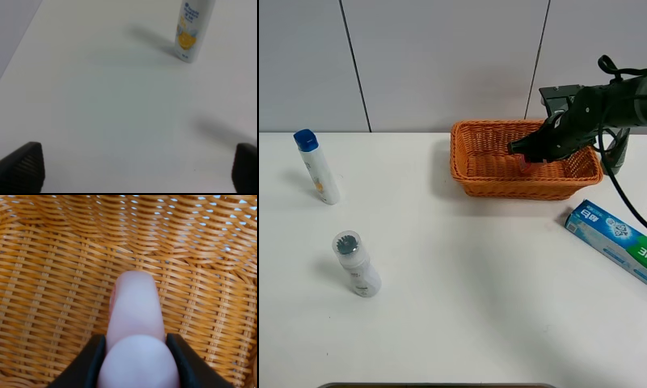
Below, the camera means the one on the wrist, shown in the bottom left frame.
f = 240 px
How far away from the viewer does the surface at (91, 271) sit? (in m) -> ~0.20 meters.
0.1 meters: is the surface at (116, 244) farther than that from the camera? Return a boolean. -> True
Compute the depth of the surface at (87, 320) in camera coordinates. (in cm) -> ~19 centimeters.
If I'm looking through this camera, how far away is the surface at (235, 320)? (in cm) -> ~19 centimeters.
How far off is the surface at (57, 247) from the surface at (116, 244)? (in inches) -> ~2 inches.
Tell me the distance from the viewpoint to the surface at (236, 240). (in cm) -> ~17 centimeters.
